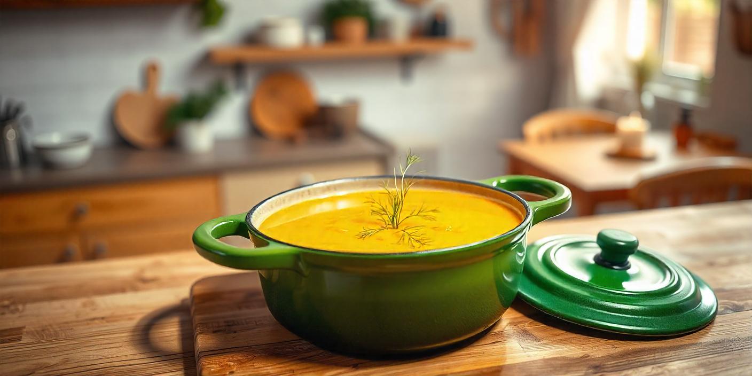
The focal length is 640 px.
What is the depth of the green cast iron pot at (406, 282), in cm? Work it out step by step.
Opposite edges: (199, 225), (544, 220)
Actual span ≈ 31.9 cm
Span in the image = √((544 - 199)² + (225 - 220)²) = 345 px
Depth = focal length × actual span / span in the image = 640 × 31.9 / 345 = 59.2 cm
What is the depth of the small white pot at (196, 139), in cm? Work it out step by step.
Opposite edges: (174, 136), (213, 136)
Actual span ≈ 16.3 cm
Span in the image = 213 - 174 = 39 px
Depth = focal length × actual span / span in the image = 640 × 16.3 / 39 = 267.5 cm
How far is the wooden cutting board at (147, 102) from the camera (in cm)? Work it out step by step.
Opposite edges: (150, 61), (150, 149)
Actual span ≈ 38.5 cm
Span in the image = 149 - 61 = 88 px
Depth = focal length × actual span / span in the image = 640 × 38.5 / 88 = 280.0 cm
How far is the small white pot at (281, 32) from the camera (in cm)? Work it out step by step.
Opposite edges: (256, 32), (304, 32)
Actual span ≈ 20.5 cm
Span in the image = 304 - 256 = 48 px
Depth = focal length × actual span / span in the image = 640 × 20.5 / 48 = 273.3 cm
